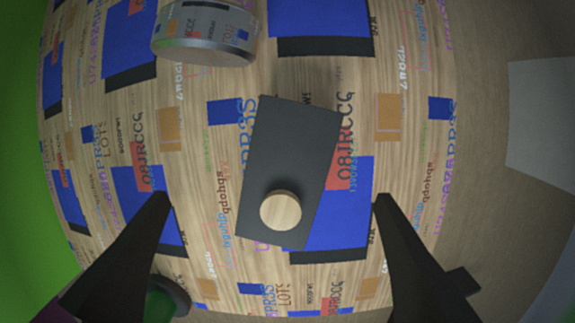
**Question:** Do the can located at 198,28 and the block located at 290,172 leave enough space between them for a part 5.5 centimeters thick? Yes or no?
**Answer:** No

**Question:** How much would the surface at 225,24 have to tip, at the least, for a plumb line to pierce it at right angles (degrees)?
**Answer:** 42

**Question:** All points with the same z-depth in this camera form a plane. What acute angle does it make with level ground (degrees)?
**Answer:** 14

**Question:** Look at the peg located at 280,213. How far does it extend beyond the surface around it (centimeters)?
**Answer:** 1.0

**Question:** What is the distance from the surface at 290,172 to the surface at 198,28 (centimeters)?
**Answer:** 11.9

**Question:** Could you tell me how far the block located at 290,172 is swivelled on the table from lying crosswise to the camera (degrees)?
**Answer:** 77

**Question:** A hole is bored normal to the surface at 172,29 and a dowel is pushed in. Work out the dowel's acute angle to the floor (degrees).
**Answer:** 84

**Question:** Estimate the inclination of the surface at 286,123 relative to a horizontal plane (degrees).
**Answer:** 0

